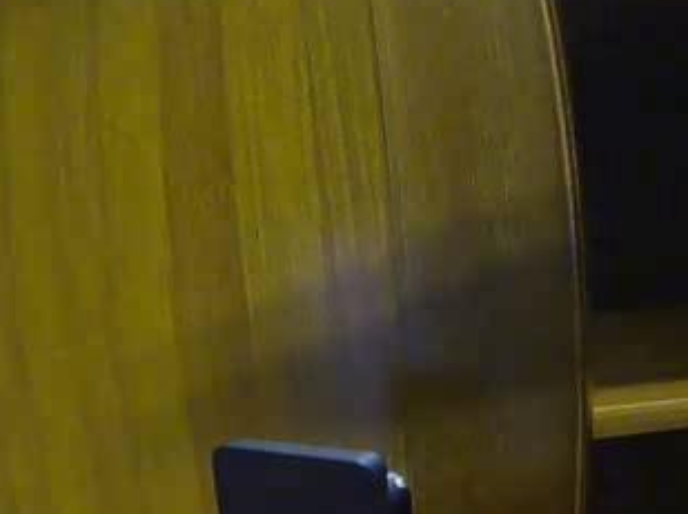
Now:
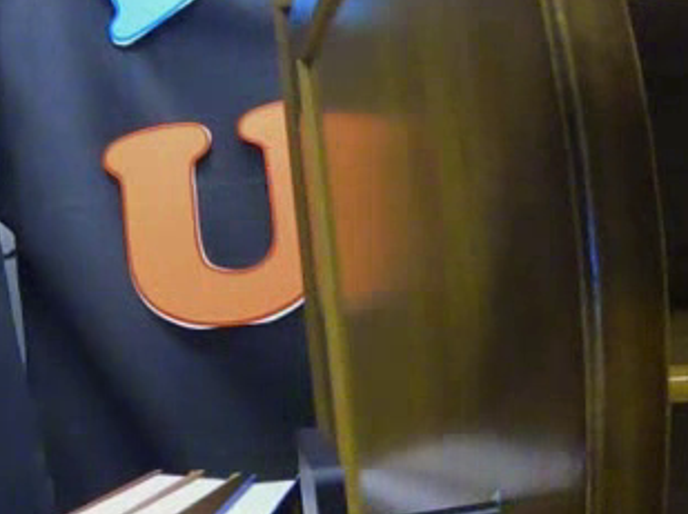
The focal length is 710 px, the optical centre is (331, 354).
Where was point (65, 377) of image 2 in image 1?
out of view
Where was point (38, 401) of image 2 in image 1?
out of view
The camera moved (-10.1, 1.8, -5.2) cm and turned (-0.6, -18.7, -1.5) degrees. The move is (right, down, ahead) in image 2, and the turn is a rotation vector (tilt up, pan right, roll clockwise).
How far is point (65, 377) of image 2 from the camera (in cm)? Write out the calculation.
In image 1: out of view, so can't triangulate
Depth ≈ 89.9 cm
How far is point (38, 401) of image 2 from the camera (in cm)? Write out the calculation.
In image 1: out of view, so can't triangulate
Depth ≈ 89.9 cm
